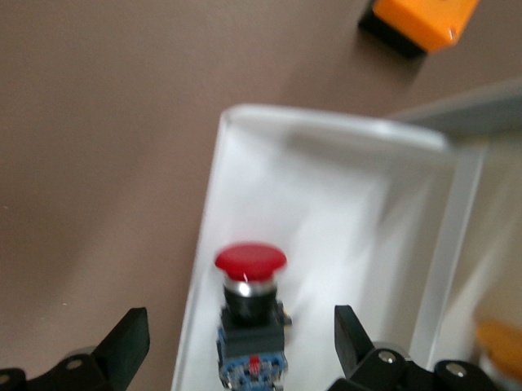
Q: Roughly how long would you say the red cap at pixel (x=247, y=262) is?
A: ~3.9cm
